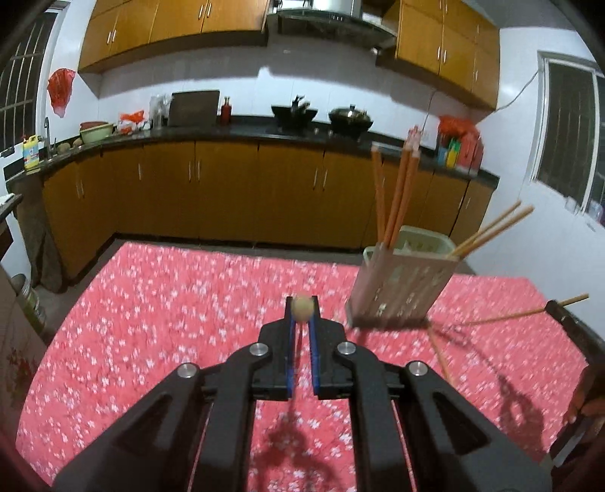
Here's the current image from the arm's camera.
### Does the red floral tabletop at <170, 303> fall at a range of less than 70cm from the camera? Reply YES or NO.
YES

### Point to the perforated utensil holder, then give the depth in centimeters.
<401, 284>, 28cm

